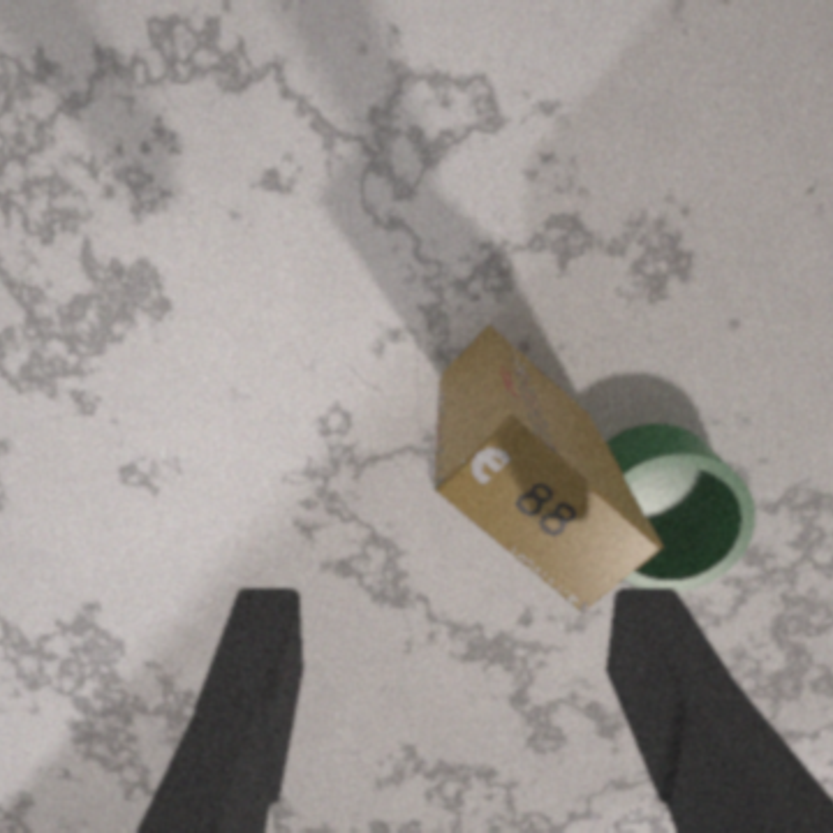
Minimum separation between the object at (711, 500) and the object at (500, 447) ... 10 mm
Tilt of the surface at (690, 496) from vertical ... 90°
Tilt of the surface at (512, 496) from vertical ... 90°
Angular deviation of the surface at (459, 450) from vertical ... 1°
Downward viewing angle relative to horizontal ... 70°
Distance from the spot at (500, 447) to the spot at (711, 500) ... 114 mm
